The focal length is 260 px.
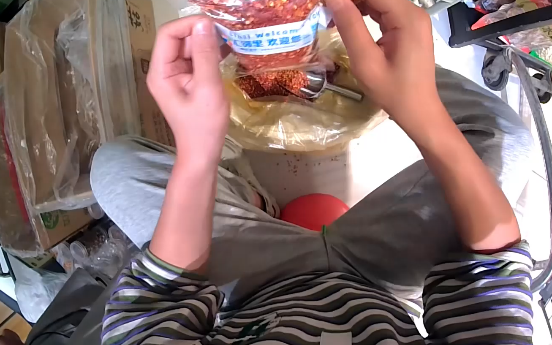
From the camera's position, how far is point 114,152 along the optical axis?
287mm

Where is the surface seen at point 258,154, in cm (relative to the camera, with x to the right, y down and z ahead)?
(-4.7, -5.0, 72.3)

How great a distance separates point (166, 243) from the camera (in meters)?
0.273

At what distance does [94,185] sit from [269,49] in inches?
11.14

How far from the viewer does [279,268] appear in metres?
0.419

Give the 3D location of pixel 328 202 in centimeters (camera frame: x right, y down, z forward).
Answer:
(15.4, 8.7, 74.7)

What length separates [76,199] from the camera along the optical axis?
0.422 metres

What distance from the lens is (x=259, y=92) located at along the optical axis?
0.671 metres

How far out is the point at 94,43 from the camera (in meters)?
0.354

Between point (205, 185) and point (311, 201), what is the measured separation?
55.8cm

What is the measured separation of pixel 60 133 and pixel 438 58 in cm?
114.9

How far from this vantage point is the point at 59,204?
1.405 feet

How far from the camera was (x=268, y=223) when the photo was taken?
0.412 m

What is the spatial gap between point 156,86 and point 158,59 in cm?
2.3

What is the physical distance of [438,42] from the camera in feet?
2.052

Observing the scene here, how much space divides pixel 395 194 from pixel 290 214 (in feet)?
1.529

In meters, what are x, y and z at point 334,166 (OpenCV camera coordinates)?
(0.165, -0.017, 0.720)

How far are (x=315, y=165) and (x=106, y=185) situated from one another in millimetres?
548
